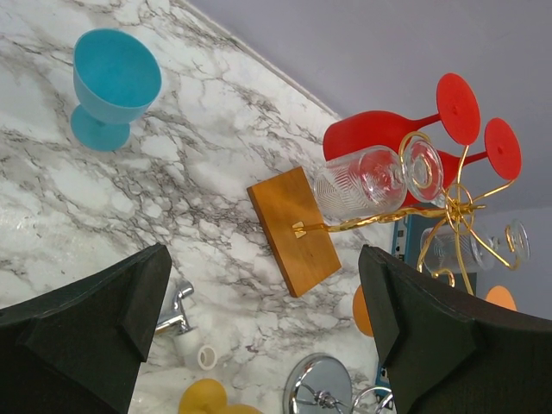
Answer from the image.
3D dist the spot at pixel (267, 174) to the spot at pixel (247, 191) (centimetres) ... 6
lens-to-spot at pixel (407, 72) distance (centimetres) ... 61
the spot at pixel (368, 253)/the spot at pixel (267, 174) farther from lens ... spot at pixel (267, 174)
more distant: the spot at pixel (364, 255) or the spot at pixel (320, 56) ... spot at pixel (320, 56)
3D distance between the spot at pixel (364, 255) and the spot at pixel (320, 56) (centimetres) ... 57
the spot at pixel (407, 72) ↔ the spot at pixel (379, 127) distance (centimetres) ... 28
